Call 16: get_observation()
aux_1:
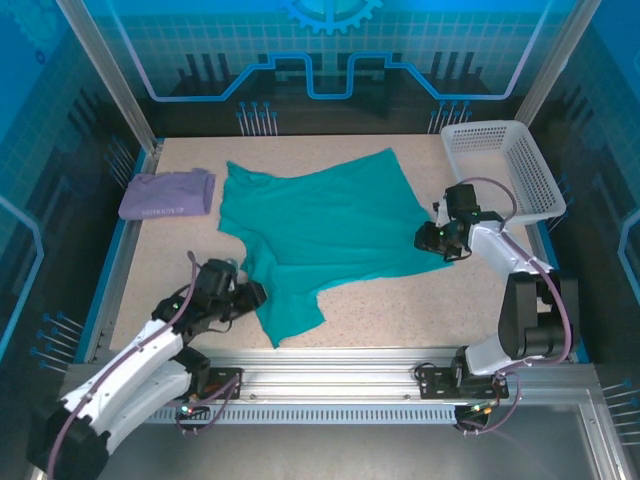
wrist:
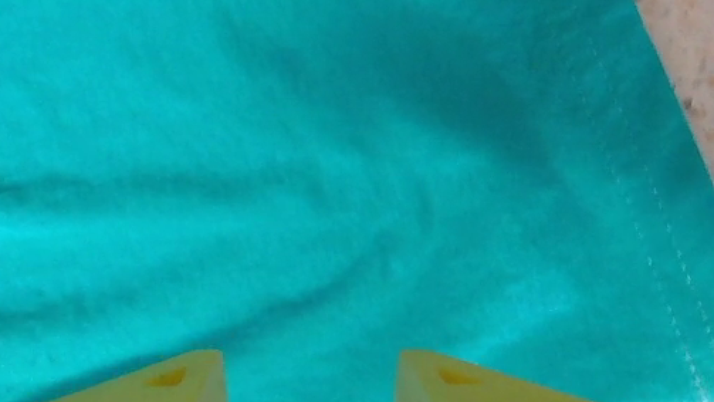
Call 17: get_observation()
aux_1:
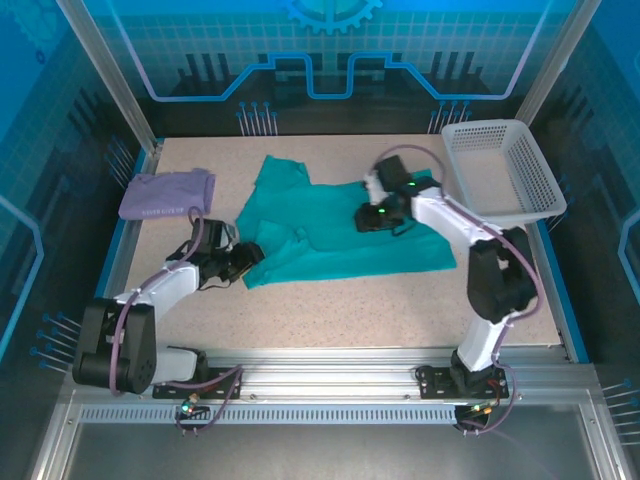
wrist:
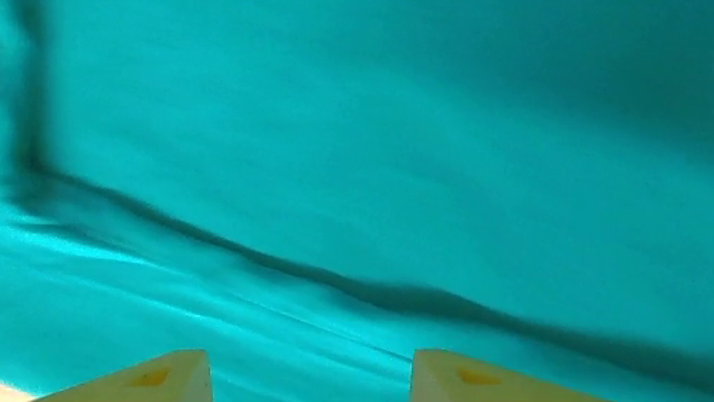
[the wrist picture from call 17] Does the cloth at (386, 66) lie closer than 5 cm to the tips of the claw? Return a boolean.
False

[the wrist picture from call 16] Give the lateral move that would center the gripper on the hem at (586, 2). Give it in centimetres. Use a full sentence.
Lining my fingers up with the hem at (586, 2) takes a sideways move of 7 cm to the right.

